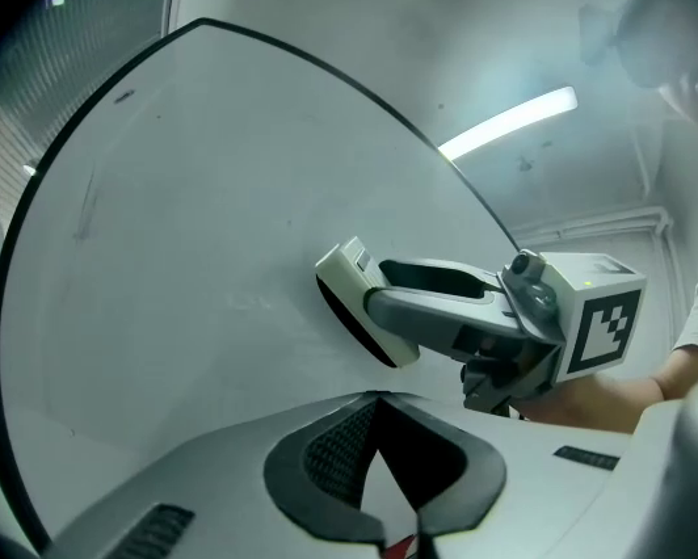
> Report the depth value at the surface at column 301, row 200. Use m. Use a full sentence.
The distance from the camera to the surface at column 301, row 200 is 0.198 m.
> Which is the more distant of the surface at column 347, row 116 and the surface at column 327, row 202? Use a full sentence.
In terms of distance to the camera, between the surface at column 347, row 116 and the surface at column 327, row 202 the larger belongs to the surface at column 347, row 116.
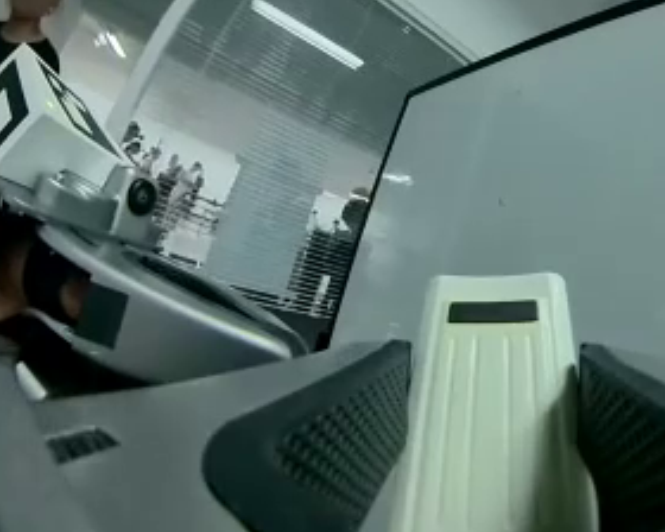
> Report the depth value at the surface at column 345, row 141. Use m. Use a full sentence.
The distance from the camera to the surface at column 345, row 141 is 1.471 m.
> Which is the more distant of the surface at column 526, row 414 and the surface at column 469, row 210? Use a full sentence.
In terms of distance to the camera, between the surface at column 526, row 414 and the surface at column 469, row 210 the larger belongs to the surface at column 469, row 210.
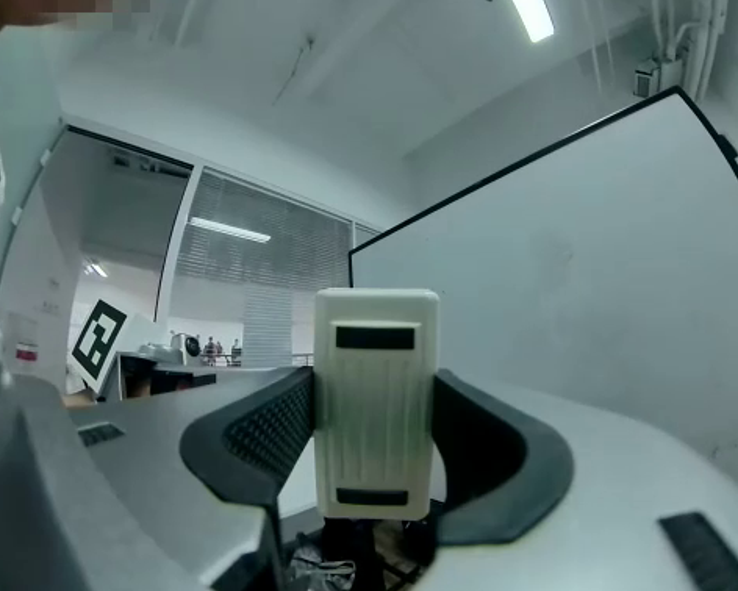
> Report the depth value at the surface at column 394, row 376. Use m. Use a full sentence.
The distance from the camera to the surface at column 394, row 376 is 0.096 m.
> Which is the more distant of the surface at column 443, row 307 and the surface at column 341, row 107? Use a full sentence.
In terms of distance to the camera, between the surface at column 443, row 307 and the surface at column 341, row 107 the larger belongs to the surface at column 341, row 107.
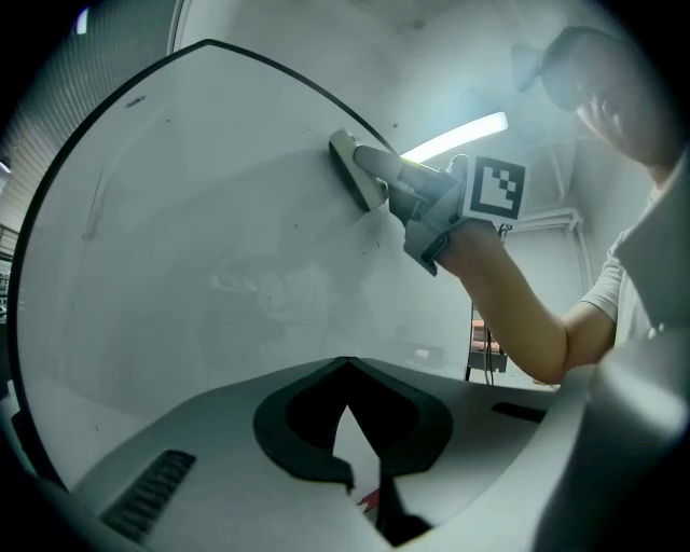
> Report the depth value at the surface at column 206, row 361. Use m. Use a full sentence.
The distance from the camera to the surface at column 206, row 361 is 0.098 m.
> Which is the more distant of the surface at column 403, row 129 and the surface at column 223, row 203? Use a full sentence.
In terms of distance to the camera, between the surface at column 403, row 129 and the surface at column 223, row 203 the larger belongs to the surface at column 403, row 129.
